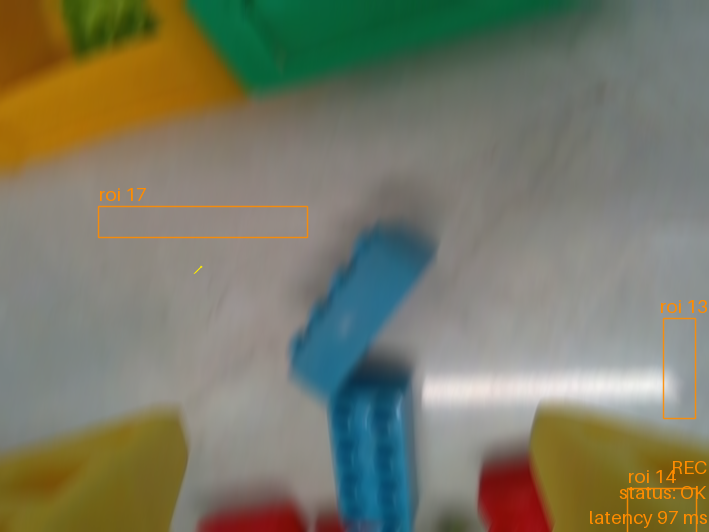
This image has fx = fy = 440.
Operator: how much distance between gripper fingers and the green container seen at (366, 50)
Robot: 102 mm
